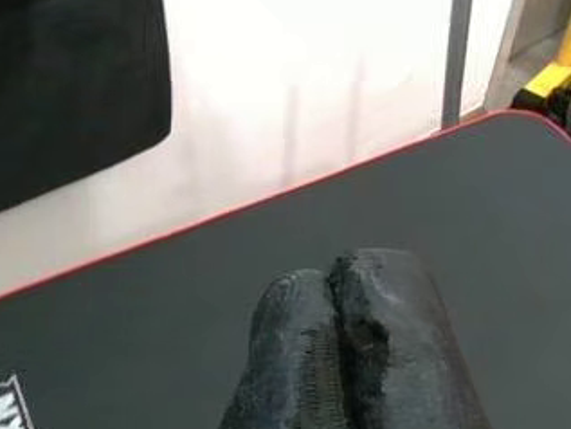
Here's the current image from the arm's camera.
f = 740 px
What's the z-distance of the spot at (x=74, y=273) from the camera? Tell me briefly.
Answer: That's 0.497 m.
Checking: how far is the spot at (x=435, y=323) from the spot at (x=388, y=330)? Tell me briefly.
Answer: Roughly 0.007 m in a straight line.
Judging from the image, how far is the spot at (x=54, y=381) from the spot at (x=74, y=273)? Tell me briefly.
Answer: Looks like 0.082 m.
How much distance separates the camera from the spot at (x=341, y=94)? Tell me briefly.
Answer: It's about 0.983 m away.
